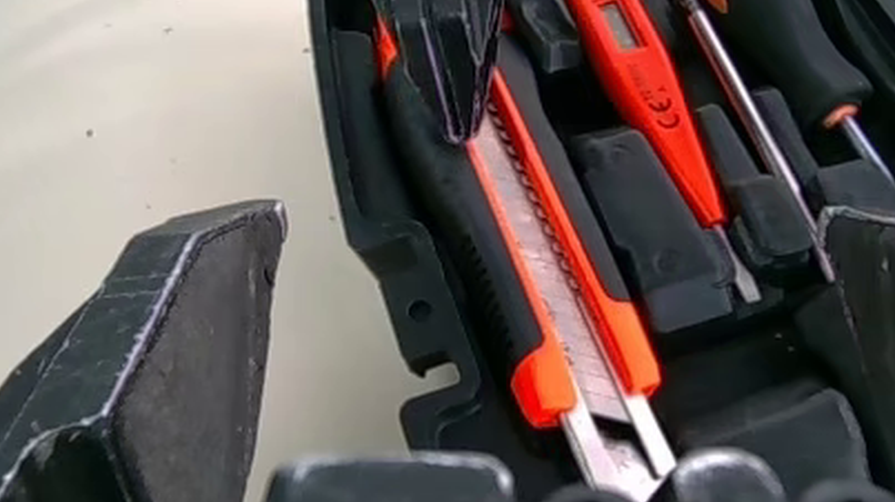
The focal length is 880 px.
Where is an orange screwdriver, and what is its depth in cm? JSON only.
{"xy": [622, 41], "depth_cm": 22.5}
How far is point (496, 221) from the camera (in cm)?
19.0
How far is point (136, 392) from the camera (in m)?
0.062
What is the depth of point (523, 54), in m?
0.228
